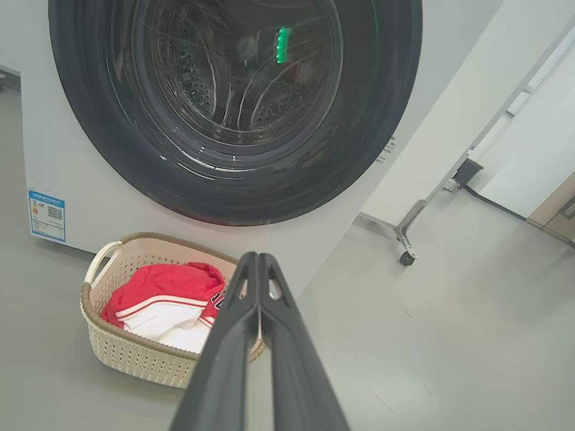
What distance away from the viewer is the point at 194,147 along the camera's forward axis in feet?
1.60

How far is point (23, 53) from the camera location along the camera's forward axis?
0.39m

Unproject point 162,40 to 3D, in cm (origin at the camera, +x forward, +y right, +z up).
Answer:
(43.4, -19.1, 27.0)

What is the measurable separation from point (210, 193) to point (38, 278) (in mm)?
332

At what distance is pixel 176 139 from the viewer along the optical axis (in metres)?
0.47

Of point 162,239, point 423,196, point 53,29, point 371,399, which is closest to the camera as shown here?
point 53,29

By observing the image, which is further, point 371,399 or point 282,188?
point 371,399

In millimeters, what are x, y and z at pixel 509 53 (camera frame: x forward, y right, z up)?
(1015, 718, 526)

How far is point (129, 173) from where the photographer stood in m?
0.47

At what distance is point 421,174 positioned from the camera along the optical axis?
123.9cm

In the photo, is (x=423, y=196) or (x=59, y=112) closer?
(x=59, y=112)

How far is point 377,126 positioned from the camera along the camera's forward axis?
0.46m

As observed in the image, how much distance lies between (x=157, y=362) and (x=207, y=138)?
0.36m

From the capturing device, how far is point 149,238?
0.51 metres

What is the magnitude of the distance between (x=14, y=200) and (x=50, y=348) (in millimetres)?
324

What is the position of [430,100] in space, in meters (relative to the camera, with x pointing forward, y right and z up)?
(0.478, 0.219, 0.177)

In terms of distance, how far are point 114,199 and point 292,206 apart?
33.6 centimetres

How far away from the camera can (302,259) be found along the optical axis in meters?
0.63

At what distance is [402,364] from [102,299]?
0.87m

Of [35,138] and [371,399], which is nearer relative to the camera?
[35,138]

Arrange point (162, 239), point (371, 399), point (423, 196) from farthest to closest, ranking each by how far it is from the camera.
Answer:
point (423, 196) → point (371, 399) → point (162, 239)

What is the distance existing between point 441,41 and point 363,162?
0.20 meters

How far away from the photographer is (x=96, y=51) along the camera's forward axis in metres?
0.38
